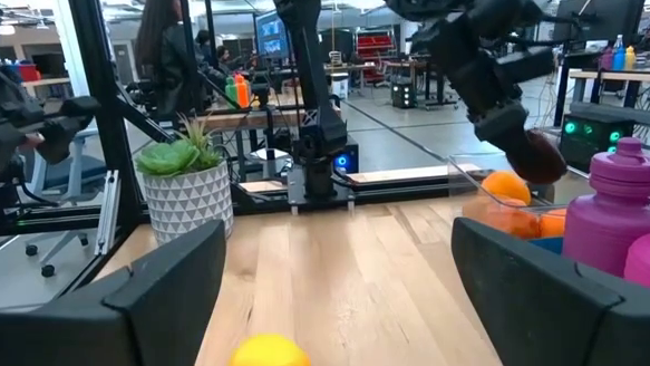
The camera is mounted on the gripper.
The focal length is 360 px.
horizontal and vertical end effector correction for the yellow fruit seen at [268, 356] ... 4.5 centimeters left, 19.1 centimeters down
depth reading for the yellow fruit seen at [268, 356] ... 29.7 centimeters
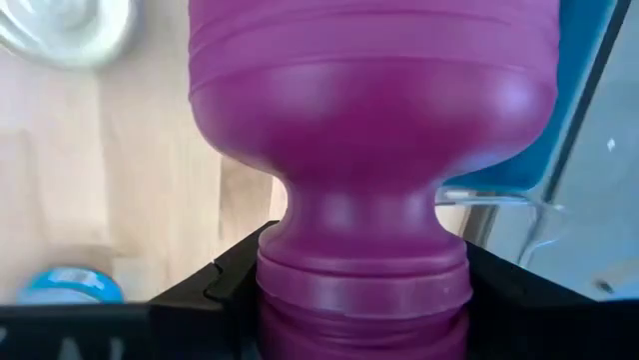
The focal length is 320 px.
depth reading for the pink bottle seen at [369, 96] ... 5.4 centimeters
